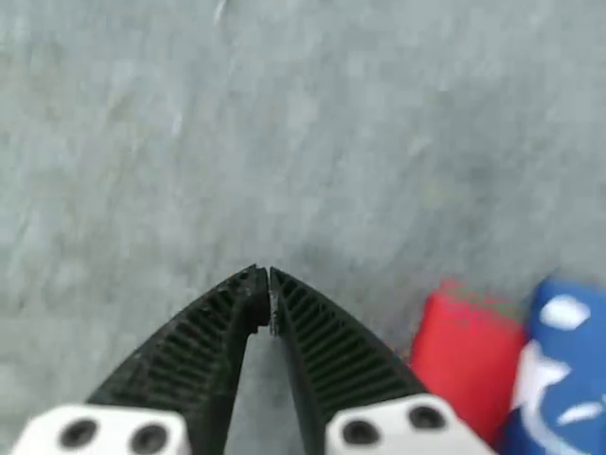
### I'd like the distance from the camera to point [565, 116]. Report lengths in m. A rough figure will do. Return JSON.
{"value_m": 0.18}

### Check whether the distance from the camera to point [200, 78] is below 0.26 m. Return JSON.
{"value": true}

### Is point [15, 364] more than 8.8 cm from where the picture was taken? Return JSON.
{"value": true}

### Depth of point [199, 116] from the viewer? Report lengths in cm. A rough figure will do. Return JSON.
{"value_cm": 15}

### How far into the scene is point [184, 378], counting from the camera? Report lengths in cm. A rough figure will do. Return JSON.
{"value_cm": 9}

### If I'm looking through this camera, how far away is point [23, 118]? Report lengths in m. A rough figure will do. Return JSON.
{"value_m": 0.14}

